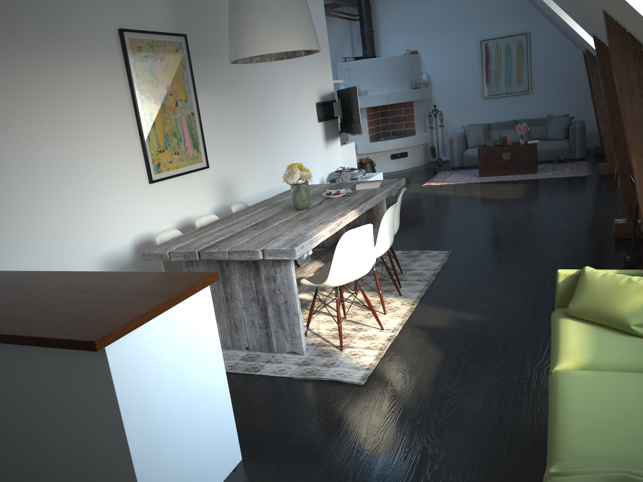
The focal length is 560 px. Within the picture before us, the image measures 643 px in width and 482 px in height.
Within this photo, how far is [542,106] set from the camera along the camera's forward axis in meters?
11.3

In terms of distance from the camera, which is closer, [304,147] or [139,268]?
[139,268]

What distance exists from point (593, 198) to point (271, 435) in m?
5.70

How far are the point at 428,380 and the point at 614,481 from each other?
160 cm

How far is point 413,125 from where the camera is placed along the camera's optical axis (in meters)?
11.8

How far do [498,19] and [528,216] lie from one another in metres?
6.39

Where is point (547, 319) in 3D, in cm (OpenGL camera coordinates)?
(150, -52, -369)

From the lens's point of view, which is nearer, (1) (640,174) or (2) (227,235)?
(1) (640,174)

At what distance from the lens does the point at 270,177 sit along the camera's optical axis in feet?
20.5

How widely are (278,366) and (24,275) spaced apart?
1546 mm

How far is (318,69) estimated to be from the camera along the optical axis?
7.47m

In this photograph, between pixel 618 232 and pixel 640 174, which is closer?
pixel 640 174

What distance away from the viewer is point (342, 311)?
4.29 meters

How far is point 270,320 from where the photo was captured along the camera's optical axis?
3.65 metres

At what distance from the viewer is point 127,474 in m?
2.02

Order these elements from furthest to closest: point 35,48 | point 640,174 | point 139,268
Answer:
point 139,268
point 35,48
point 640,174

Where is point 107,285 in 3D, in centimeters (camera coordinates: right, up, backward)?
(-95, -20, -247)

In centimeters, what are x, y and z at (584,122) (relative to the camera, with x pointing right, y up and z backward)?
(499, 225, -1057)

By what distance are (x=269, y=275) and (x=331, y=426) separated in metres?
1.11

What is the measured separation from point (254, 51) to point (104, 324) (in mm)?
2536

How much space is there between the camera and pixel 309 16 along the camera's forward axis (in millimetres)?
4061

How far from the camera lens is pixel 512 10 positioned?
10993mm

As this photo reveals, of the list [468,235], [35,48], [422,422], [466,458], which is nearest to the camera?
[466,458]
